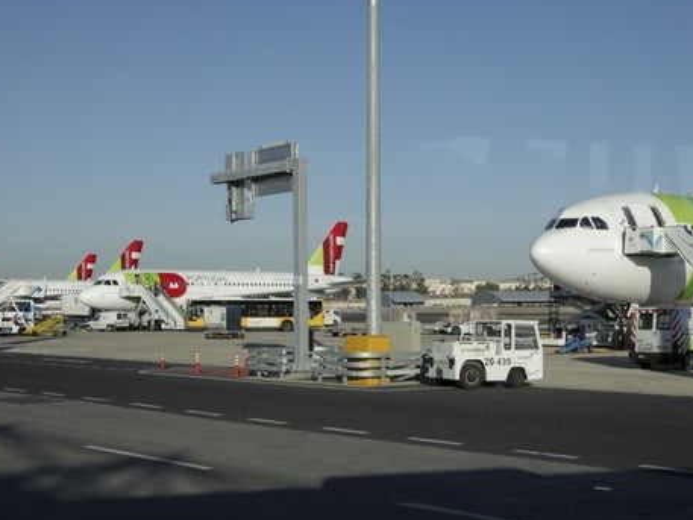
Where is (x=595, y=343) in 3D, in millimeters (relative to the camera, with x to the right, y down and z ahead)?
(10865, 3659, 46525)

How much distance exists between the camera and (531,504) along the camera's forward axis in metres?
11.5

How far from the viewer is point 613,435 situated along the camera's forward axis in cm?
1756

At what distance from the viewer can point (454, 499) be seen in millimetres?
11829

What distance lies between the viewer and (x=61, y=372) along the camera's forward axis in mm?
37083

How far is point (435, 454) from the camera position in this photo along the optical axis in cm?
1559

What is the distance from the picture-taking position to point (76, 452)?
16150 millimetres

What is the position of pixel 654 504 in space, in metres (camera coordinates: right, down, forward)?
(3.30, 2.63, 11.37)

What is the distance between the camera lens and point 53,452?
53.1 feet

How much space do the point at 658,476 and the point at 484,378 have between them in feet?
50.3

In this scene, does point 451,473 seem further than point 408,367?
No

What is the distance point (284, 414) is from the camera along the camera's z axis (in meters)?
21.7

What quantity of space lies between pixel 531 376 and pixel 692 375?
239 inches

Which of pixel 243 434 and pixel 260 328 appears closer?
pixel 243 434

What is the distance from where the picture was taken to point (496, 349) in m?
28.6

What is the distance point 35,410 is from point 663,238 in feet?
79.0

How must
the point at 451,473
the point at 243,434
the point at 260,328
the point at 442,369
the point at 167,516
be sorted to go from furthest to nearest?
the point at 260,328
the point at 442,369
the point at 243,434
the point at 451,473
the point at 167,516

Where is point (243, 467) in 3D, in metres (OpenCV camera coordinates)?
(-1.34, 2.73, 14.39)

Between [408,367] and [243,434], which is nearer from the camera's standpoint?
[243,434]

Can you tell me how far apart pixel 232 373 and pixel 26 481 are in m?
22.4

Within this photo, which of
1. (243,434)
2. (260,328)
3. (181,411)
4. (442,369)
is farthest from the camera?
(260,328)

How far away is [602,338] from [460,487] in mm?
36121

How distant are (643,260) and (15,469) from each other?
2899 cm
